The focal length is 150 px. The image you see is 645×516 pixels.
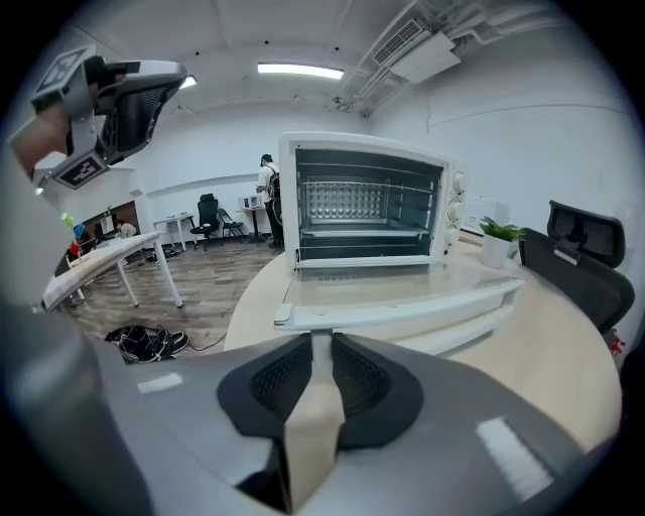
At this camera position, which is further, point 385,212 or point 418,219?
point 385,212

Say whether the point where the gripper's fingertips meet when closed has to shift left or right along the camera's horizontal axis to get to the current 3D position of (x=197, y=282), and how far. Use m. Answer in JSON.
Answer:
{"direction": "left", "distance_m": 1.599}

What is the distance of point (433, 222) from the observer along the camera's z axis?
0.316 meters

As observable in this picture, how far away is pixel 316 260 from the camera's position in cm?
32.7

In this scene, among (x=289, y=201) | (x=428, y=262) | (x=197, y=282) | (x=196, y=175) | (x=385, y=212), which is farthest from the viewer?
(x=196, y=175)

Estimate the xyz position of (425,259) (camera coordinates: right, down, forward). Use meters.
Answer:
(0.254, 0.005, 0.336)

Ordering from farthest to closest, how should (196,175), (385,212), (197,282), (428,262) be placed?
1. (196,175)
2. (197,282)
3. (385,212)
4. (428,262)

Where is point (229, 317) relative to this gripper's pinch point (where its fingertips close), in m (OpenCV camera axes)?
(-0.806, 0.470, 1.038)

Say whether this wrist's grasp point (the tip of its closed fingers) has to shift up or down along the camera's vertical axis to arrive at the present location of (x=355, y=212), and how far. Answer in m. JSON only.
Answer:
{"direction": "up", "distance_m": 0.210}

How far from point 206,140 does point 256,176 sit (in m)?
1.455

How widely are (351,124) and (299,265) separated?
4208 millimetres

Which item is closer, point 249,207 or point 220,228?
point 249,207

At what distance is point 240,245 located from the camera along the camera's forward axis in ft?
9.821

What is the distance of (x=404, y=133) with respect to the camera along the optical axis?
212.1 centimetres

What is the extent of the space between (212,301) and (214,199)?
2.675 metres

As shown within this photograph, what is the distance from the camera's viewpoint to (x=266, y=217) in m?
3.440

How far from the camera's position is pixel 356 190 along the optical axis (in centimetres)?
47.2

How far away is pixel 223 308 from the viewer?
1239mm

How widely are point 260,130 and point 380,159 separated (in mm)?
3706

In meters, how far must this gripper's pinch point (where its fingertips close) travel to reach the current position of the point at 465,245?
0.837

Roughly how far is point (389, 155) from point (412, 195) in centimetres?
18.0

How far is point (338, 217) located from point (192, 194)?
398.6cm

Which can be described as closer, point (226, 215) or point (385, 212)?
point (385, 212)

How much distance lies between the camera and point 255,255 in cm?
248.7

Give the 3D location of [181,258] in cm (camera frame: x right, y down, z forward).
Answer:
(-269.8, 1.8, 228.8)

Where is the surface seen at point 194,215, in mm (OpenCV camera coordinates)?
(-3065, -1007, 2902)

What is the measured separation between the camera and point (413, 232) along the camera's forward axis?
33.2 cm
